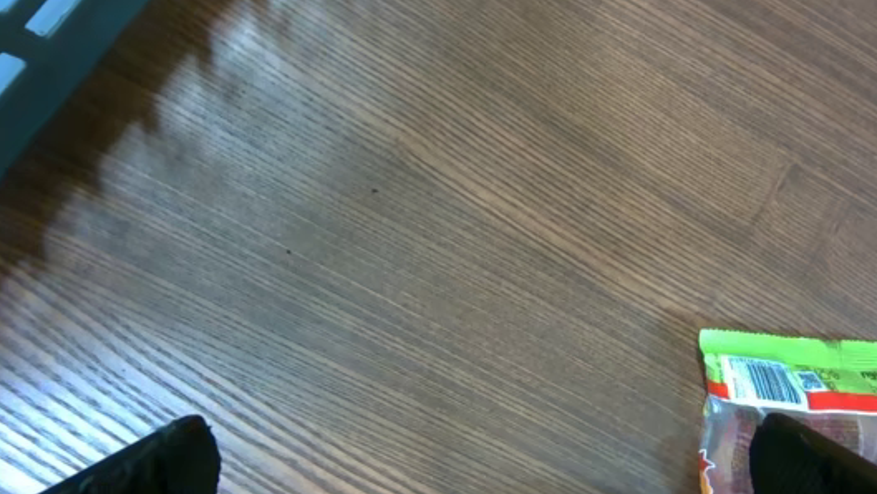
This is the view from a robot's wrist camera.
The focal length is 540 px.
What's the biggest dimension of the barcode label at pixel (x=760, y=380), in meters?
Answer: 0.037
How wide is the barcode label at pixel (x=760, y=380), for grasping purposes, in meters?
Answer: 0.021
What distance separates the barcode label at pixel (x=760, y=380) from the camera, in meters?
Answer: 0.255
